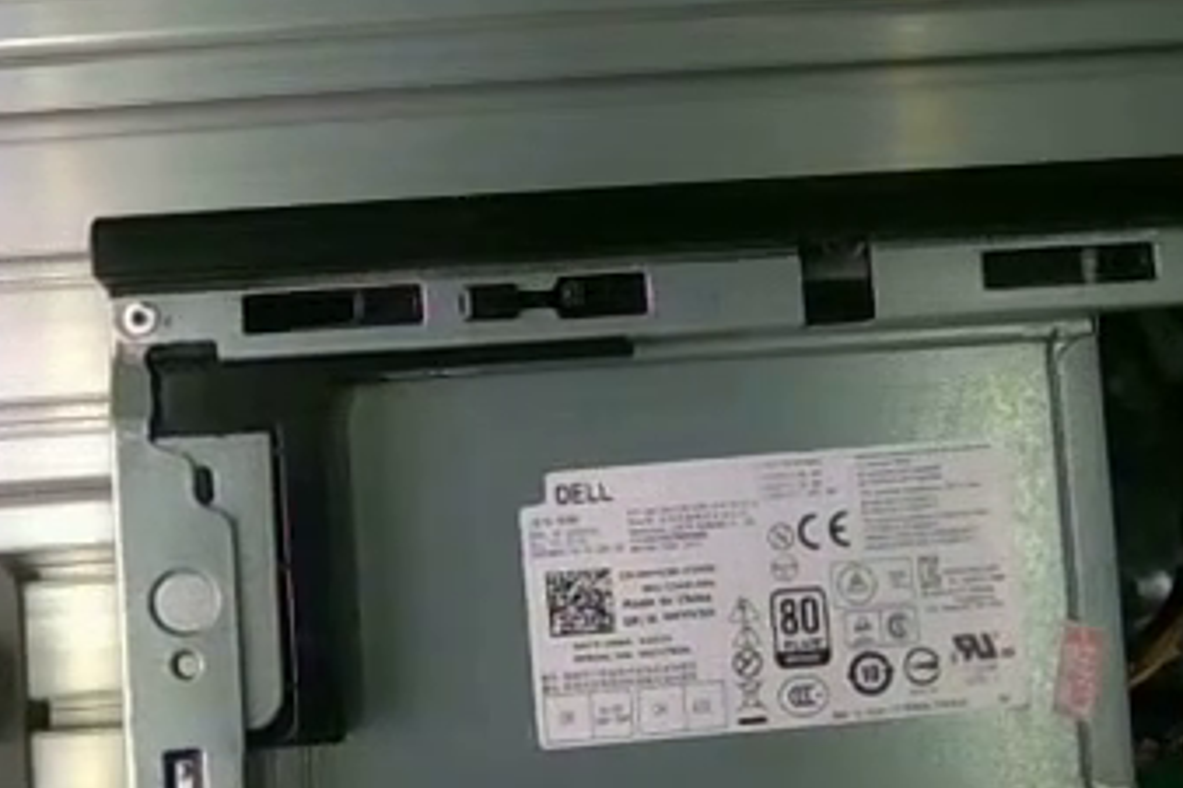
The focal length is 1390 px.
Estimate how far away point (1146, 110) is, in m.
0.384
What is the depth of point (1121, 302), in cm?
21.0
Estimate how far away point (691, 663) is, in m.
0.214
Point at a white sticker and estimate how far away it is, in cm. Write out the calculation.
Position in the image: (764, 590)
Edge pixels: (534, 613), (1012, 572)
Span in pixels = sqrt((1012 - 534)**2 + (613 - 572)**2) = 480 px
Real span ~ 7.5 cm
Distance = focal length * real span / span in pixels = 1390 * 7.5 / 480 = 21.7 cm
